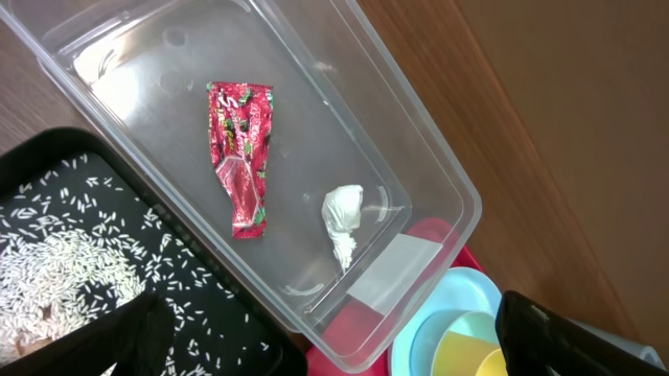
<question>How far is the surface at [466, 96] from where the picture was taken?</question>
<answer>Estimated at 0.452 metres.</answer>
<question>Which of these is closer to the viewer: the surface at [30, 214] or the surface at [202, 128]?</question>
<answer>Going with the surface at [30, 214].</answer>
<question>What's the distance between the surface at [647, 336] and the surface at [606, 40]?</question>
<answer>Roughly 0.556 metres in a straight line.</answer>
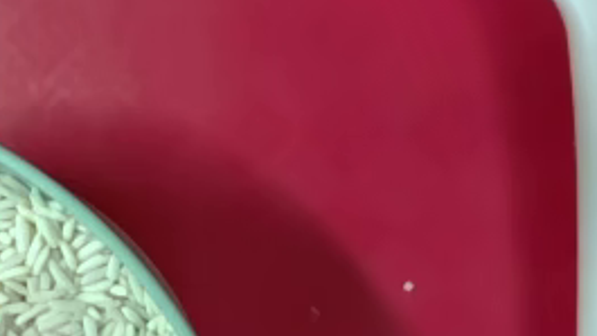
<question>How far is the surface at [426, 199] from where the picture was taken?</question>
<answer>Estimated at 0.131 metres.</answer>
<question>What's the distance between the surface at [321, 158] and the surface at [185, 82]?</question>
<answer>Roughly 0.027 metres in a straight line.</answer>
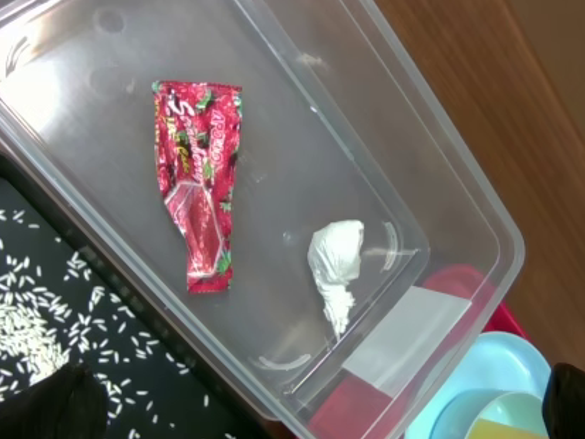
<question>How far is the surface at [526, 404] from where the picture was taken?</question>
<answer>Estimated at 0.352 metres.</answer>
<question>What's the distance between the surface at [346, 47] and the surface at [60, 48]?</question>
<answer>Roughly 0.177 metres in a straight line.</answer>
